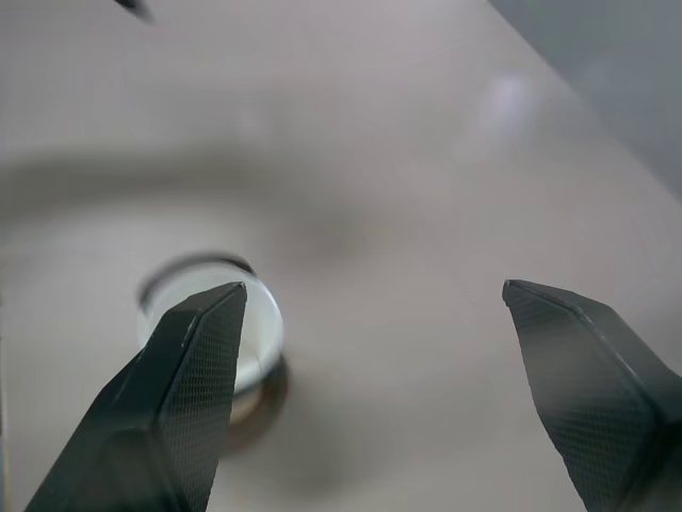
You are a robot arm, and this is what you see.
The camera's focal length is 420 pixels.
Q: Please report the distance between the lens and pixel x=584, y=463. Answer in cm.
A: Approximately 7.4 cm.
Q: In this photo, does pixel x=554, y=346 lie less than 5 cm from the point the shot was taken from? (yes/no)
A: No.
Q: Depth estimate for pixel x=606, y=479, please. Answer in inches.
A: Approximately 2.7 in.
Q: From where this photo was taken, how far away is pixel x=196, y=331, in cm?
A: Approximately 7.3 cm.
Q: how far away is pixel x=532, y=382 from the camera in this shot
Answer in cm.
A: Approximately 9.2 cm.
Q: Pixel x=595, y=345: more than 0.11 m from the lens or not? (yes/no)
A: No.
